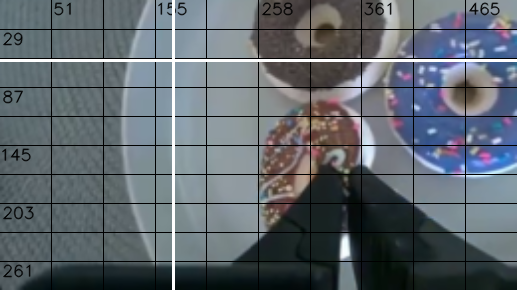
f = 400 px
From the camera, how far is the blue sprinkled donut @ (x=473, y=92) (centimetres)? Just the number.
11.4
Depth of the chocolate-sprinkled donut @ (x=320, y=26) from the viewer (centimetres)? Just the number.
13.1
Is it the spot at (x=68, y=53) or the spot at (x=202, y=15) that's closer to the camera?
spot at (x=202, y=15)
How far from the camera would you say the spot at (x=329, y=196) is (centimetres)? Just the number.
8.2
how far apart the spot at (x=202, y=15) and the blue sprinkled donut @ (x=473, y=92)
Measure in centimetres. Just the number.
10.9
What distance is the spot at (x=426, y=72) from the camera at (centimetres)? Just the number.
11.4
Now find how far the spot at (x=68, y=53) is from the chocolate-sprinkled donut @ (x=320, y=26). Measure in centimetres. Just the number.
14.3
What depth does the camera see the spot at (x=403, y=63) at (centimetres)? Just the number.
11.8
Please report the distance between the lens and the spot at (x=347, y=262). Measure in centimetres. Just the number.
12.6
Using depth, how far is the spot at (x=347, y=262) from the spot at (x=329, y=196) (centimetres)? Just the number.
5.3
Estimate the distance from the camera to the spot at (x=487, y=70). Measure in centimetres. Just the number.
10.7
